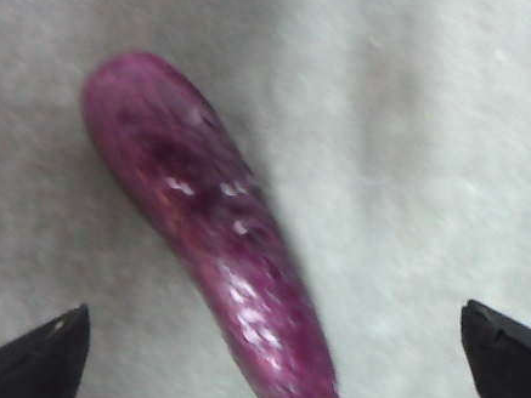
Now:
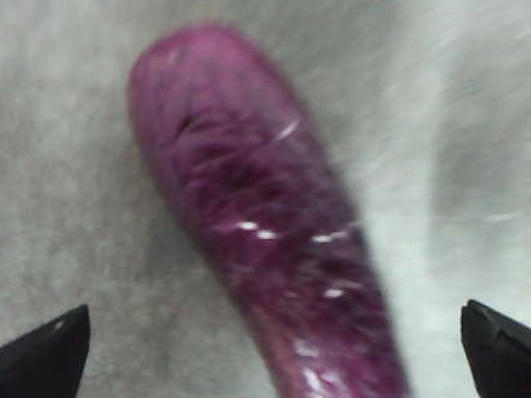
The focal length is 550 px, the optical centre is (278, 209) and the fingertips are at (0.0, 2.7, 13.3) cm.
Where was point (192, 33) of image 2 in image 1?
[123, 58]
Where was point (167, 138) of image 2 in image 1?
[115, 138]
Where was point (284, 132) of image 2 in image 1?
[197, 120]
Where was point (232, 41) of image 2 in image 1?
[153, 61]
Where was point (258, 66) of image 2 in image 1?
[173, 75]
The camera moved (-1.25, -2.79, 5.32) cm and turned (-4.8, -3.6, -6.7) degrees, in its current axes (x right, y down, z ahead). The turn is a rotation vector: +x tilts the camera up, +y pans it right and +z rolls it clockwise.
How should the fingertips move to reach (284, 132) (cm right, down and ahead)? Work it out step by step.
Same point in image 1: (197, 120)
Lens distortion: small
Corrected for the turn = (197, 120) rotated by (4.8, 3.6, 6.7) degrees = (245, 66)
Disparity in y = 66 - 132 = -66 px
Pixels from centre = 66 - 209 = -143 px
Depth = (focal length * move down - pixels from centre * move ahead) / disparity = (550 * (-2.79) - (-143) * 5.32) / (-66) = (-1534.5 - (-760.76)) / (-66) = -773.74 / (-66) = 11.7 cm
Right of the camera = (x - centre x) * depth / focal length = (284 - 278) * 11.7 / 550 = 0.1 cm
Down from the camera = (y - centre y) * depth / focal length = (132 - 209) * 11.7 / 550 = -1.6 cm
Offset = (right, down, depth) - fingertips = (0.1, -1.6, 11.7) - (0.0, 2.7, 13.3) = (0.1, -4.3, -1.6) cm
Between the fingers? no
